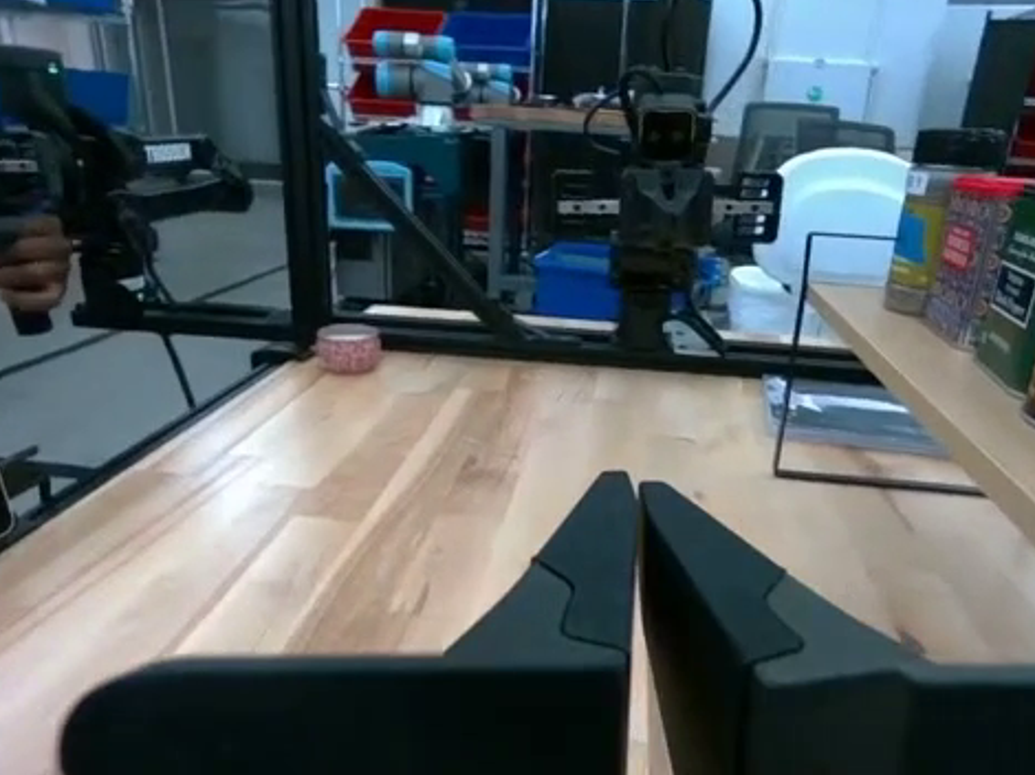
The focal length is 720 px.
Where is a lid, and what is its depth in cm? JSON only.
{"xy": [970, 148], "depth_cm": 38.2}
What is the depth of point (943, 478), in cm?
54.8
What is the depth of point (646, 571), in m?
0.089
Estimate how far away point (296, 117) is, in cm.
70.3
